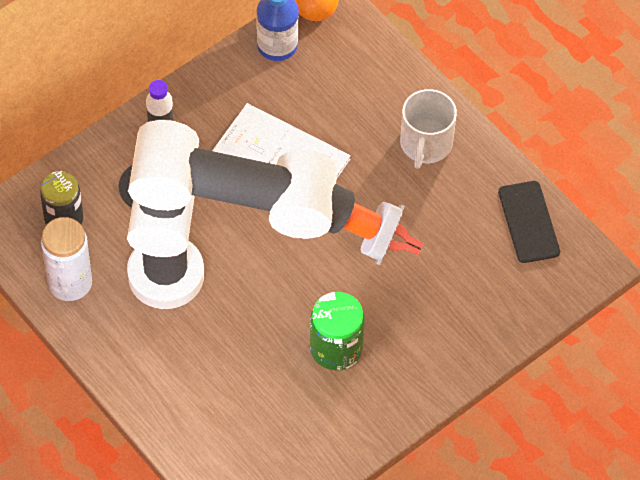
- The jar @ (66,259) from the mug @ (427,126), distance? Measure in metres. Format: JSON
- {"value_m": 0.68}
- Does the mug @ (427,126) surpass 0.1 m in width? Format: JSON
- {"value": false}
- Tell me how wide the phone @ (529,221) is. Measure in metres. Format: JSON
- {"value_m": 0.07}
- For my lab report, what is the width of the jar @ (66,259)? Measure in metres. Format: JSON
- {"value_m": 0.07}
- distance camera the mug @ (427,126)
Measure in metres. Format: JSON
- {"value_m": 4.07}
